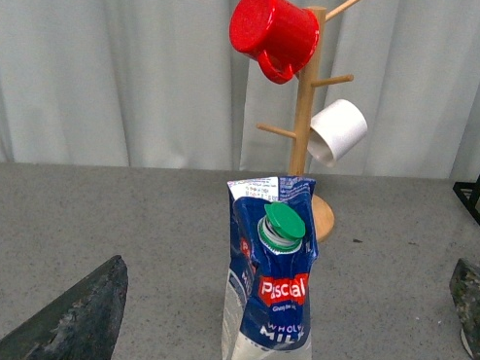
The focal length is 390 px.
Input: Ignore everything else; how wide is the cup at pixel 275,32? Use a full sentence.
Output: The physical width of the cup at pixel 275,32 comes out to 9.4 cm.
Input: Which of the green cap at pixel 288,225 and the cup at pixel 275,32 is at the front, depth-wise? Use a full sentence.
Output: Depth-wise, of the green cap at pixel 288,225 and the cup at pixel 275,32, the nearer is the green cap.
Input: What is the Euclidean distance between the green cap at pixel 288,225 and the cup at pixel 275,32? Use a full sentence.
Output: The cup at pixel 275,32 lies at a distance from the green cap at pixel 288,225 of about 22.2 cm.
